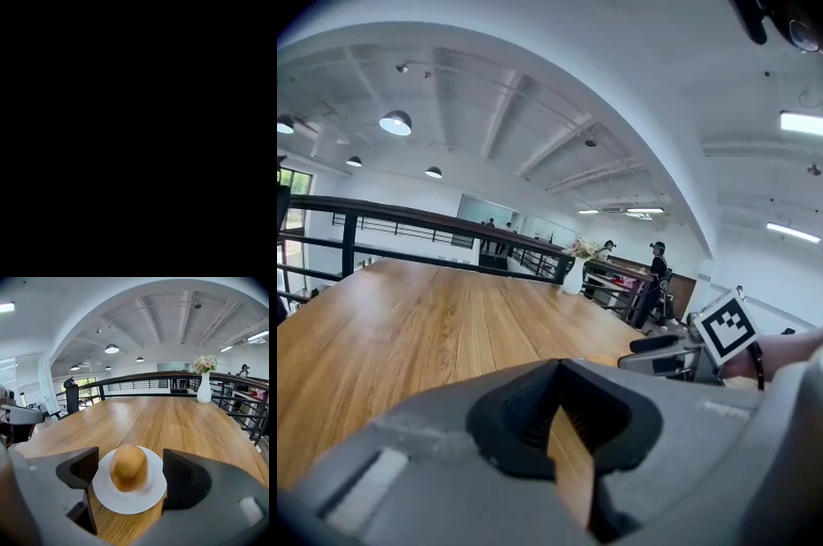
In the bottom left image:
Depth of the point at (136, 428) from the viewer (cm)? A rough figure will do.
Roughly 31 centimetres.
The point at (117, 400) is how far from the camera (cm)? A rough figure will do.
About 74 centimetres.
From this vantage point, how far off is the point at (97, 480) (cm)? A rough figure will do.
It's roughly 13 centimetres from the lens.
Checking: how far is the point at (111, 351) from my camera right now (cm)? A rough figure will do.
The depth is 242 centimetres.
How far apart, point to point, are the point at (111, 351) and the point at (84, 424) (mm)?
They're about 3109 millimetres apart.
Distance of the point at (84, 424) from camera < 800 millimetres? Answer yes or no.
yes
